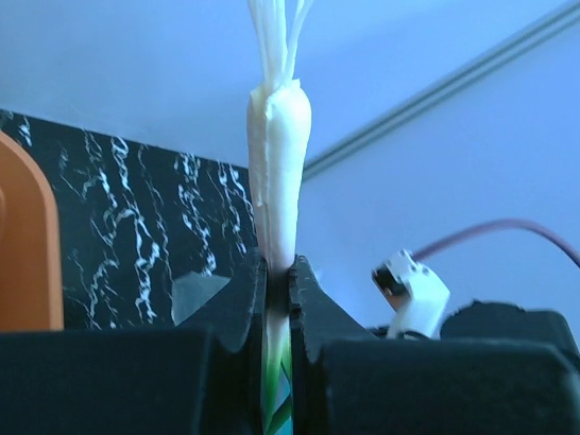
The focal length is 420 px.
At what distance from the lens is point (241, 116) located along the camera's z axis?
2.248 ft

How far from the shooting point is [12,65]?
445 mm

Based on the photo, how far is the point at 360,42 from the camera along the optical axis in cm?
60.2

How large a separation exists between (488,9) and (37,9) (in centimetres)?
60.7

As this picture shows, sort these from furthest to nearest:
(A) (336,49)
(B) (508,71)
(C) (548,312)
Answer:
(B) (508,71) → (A) (336,49) → (C) (548,312)

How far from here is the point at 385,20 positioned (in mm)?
572

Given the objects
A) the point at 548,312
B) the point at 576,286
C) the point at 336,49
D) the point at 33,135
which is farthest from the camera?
the point at 576,286

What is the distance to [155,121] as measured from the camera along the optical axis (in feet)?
2.04

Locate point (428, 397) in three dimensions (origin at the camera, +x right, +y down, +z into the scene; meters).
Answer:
(0.010, 0.013, 0.031)

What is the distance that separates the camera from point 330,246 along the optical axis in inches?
35.85

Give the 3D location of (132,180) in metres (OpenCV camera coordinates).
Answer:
(-0.234, -0.055, 0.611)

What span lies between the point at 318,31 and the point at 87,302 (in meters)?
0.45

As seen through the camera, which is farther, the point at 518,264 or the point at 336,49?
the point at 518,264

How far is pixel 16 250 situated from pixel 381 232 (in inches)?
26.17

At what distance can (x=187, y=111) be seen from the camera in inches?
24.62

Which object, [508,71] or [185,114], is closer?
[185,114]

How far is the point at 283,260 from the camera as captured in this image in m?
0.12

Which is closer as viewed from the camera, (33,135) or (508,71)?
(33,135)

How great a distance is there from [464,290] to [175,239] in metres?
0.52

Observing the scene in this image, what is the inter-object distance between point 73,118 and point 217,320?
1.865ft

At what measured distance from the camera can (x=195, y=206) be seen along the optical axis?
697 mm

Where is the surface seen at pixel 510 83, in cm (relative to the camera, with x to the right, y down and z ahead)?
(39.4, -24.0, 73.4)

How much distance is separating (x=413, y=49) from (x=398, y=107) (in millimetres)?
173
